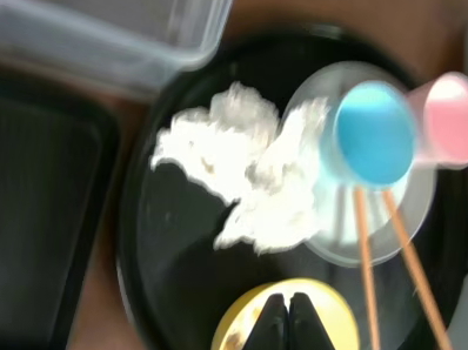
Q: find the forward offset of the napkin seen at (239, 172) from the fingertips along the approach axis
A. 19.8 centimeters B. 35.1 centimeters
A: A
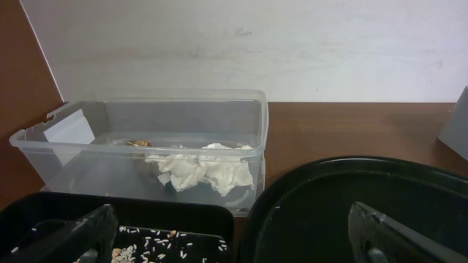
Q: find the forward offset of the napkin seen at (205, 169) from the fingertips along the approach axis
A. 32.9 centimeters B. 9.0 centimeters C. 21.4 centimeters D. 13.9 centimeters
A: C
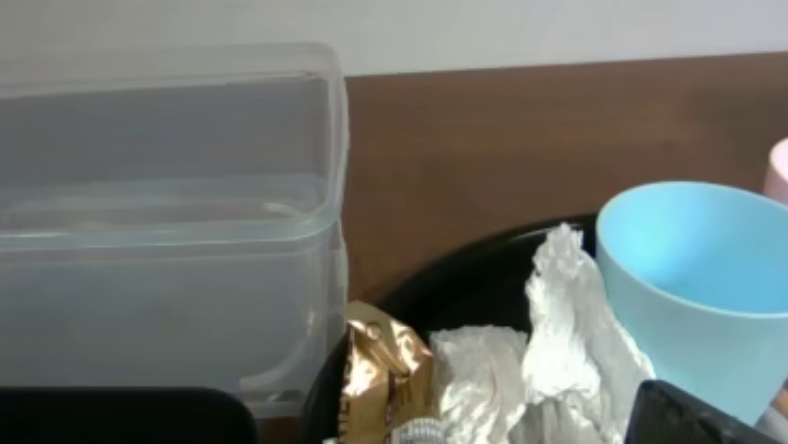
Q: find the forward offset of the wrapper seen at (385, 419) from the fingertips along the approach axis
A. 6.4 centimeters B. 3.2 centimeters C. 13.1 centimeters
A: C
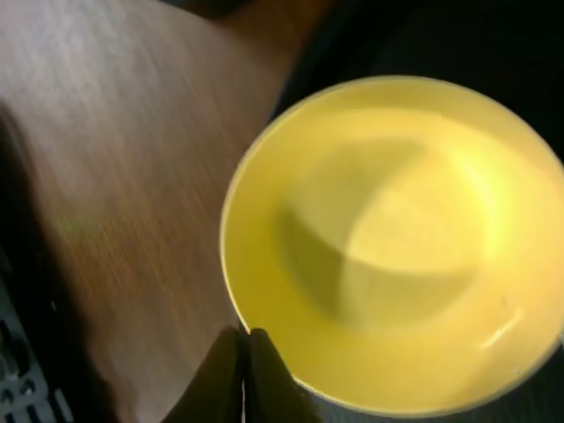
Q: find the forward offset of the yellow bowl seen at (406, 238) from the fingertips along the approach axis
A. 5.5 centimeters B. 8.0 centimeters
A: B
